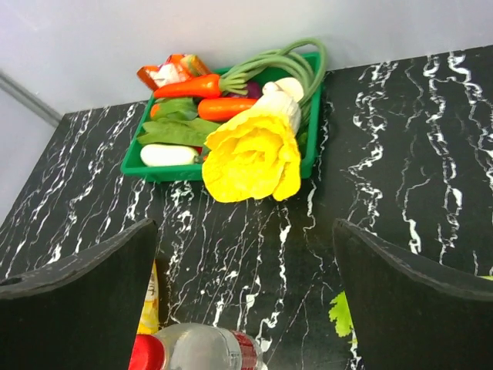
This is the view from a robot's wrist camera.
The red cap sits 13.6 cm from the gripper's fingertips.
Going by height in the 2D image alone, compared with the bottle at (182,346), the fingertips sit higher.
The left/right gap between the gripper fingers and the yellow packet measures 14.1 cm to the left.
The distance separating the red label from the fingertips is 25.1 cm.
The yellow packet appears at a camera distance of 43.0 cm.
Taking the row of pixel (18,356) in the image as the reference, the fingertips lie above it.
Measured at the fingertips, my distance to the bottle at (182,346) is 16.0 cm.
